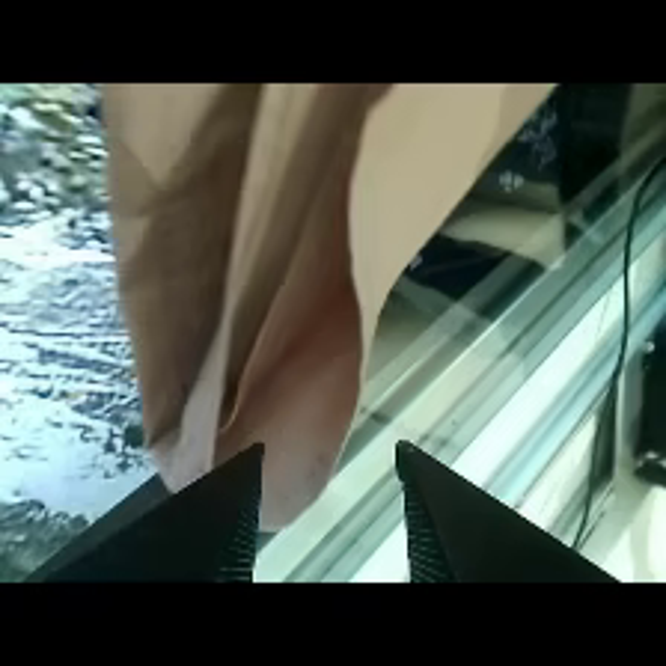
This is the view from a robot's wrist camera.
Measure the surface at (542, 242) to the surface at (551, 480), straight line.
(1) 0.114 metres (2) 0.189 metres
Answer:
(2)
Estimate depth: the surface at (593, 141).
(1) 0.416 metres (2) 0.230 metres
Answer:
(1)
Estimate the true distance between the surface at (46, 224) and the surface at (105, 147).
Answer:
0.027 metres.
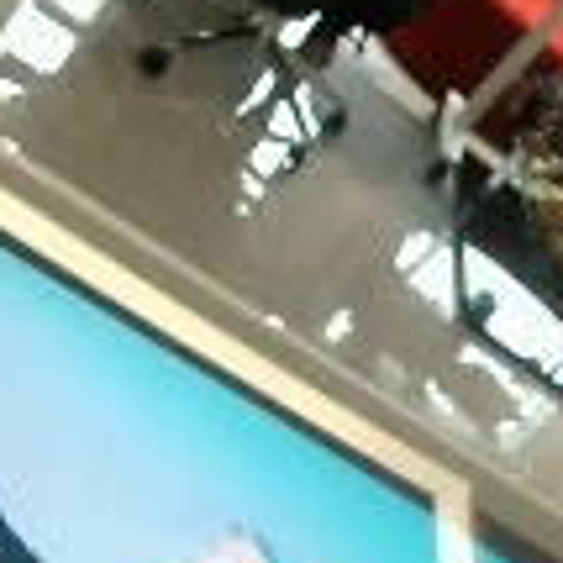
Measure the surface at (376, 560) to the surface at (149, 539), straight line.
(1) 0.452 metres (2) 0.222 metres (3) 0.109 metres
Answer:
(2)
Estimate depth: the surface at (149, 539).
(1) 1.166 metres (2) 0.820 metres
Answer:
(2)
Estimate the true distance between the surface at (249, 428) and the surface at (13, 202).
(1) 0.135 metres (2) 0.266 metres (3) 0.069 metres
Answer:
(2)
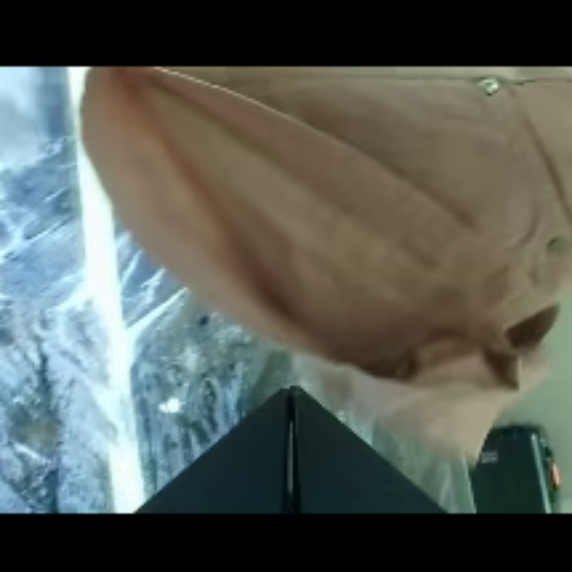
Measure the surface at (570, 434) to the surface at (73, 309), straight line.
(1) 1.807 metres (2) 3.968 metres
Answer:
(1)
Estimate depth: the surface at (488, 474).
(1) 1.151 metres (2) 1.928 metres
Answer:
(2)
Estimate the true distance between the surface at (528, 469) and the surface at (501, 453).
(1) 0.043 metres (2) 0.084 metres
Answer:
(2)
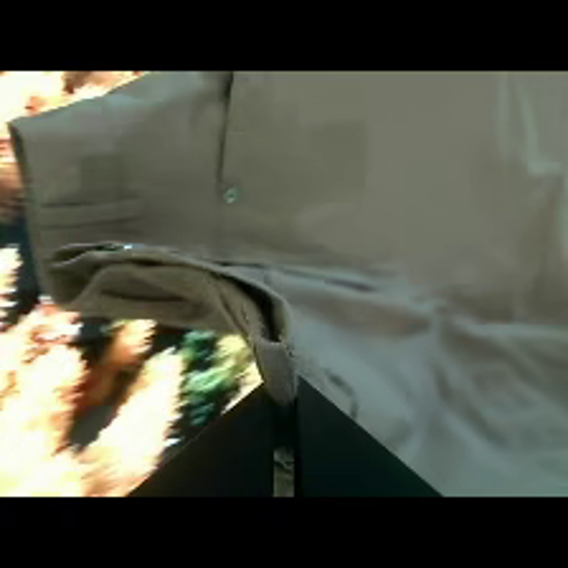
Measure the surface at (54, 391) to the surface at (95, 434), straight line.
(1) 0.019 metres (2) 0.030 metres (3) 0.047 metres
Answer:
(2)
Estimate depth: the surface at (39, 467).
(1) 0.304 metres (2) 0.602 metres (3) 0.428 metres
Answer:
(1)
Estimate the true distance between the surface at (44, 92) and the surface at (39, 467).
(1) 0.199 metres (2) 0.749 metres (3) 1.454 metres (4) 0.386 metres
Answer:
(1)
